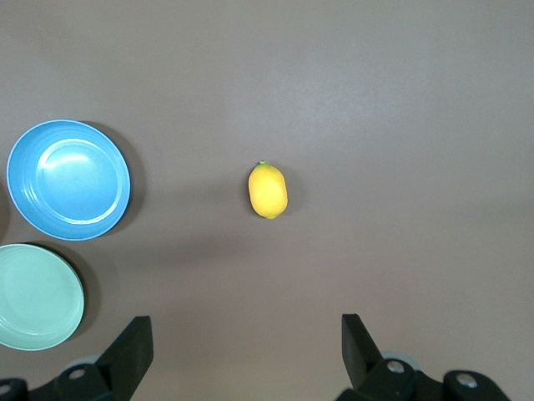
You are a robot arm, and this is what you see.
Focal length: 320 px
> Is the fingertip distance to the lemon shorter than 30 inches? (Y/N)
Y
